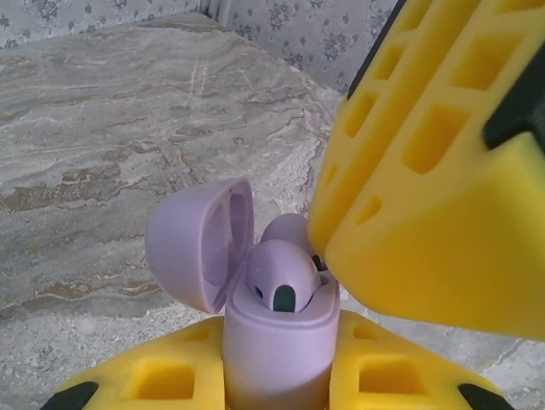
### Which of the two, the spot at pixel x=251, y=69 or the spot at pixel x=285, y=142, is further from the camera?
the spot at pixel x=251, y=69

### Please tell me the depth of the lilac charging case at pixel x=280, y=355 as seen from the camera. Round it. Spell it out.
six centimetres

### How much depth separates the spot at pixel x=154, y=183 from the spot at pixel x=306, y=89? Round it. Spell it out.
twenty-two centimetres

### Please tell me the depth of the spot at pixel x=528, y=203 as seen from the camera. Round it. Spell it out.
four centimetres

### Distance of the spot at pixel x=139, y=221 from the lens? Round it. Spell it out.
thirty-four centimetres

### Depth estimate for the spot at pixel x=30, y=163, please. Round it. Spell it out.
thirty-five centimetres

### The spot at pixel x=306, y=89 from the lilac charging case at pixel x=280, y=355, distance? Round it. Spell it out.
fifty-seven centimetres

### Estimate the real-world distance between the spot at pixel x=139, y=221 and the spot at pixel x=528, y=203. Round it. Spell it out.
thirty-three centimetres

